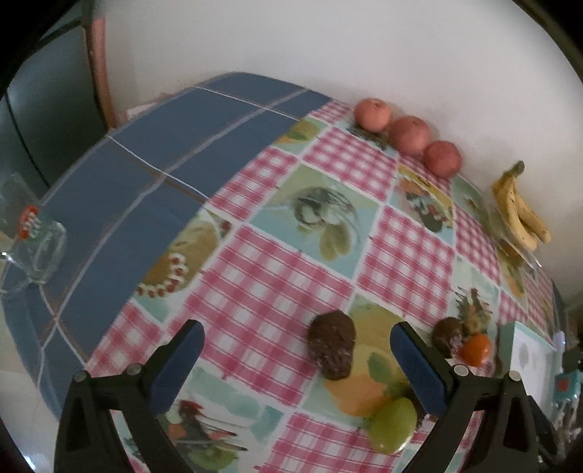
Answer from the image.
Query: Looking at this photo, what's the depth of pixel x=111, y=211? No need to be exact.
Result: about 19 cm
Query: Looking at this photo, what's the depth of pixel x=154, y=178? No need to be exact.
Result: about 22 cm
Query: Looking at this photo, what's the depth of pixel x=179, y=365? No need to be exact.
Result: about 7 cm
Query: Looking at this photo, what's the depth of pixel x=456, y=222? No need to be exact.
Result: about 29 cm
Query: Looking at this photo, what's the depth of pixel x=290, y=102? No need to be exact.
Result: about 36 cm
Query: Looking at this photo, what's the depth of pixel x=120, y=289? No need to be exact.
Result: about 16 cm
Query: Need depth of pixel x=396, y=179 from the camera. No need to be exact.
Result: about 29 cm
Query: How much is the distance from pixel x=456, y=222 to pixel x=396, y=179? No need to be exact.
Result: about 12 cm
